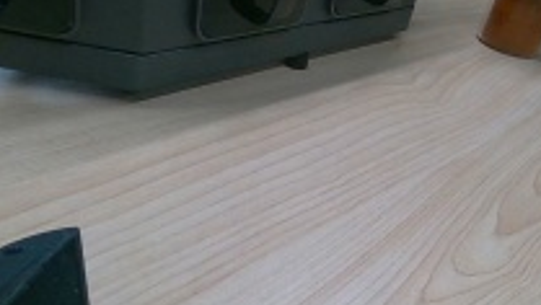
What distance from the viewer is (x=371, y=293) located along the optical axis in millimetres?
223

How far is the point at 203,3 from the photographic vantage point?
0.312m

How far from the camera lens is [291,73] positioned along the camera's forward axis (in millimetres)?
391

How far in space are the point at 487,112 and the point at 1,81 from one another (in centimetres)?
31.1

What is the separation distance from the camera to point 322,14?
0.393 metres

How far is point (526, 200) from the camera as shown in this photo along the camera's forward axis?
305 millimetres

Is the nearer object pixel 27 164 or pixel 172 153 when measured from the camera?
pixel 27 164

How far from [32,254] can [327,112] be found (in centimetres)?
28.5

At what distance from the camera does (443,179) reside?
309 millimetres

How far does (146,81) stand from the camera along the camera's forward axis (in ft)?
1.028

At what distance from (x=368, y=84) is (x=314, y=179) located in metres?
0.139

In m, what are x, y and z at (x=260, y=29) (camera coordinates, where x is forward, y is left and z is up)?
(0.355, 0.006, 0.074)

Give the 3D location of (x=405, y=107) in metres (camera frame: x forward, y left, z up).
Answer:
(0.379, -0.091, 0.030)

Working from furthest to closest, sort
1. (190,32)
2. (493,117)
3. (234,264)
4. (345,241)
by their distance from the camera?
1. (493,117)
2. (190,32)
3. (345,241)
4. (234,264)

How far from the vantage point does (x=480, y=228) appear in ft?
0.900

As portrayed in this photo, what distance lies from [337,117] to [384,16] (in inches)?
5.66

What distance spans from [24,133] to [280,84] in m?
0.162

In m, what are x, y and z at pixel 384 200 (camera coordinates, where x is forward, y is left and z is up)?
(0.281, -0.058, -0.024)

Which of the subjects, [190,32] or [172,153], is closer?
[172,153]

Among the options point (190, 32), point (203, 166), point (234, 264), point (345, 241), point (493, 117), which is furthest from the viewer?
point (493, 117)

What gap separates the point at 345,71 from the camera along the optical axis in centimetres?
41.4

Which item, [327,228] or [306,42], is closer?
[327,228]

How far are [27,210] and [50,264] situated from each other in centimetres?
16.8
